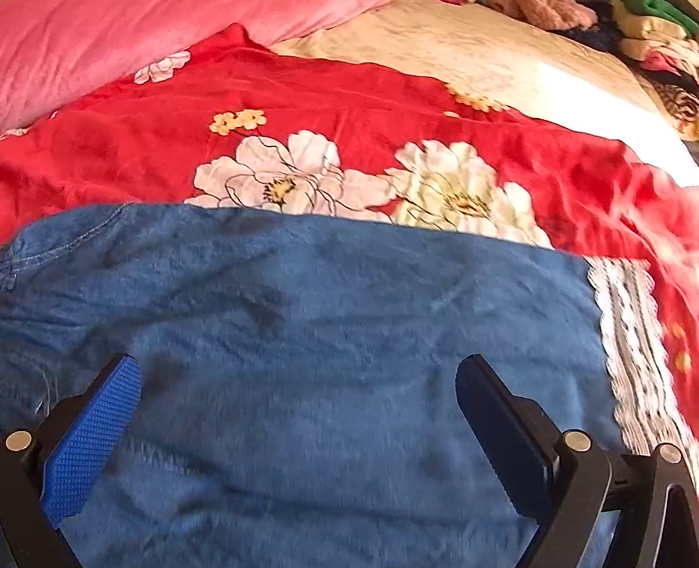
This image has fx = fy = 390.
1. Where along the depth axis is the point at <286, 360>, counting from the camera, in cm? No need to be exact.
About 19 cm
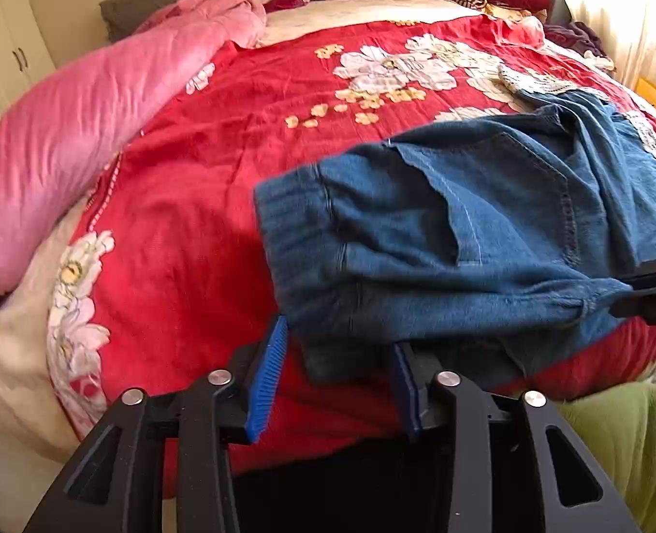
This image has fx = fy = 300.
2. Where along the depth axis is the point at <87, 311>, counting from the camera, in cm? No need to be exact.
About 17 cm
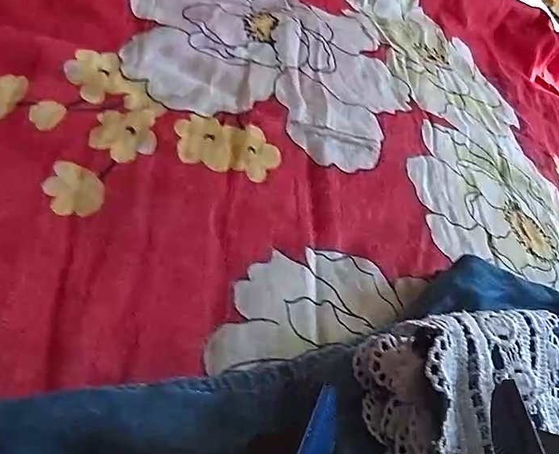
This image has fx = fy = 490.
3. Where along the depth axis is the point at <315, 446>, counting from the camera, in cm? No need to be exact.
About 9 cm
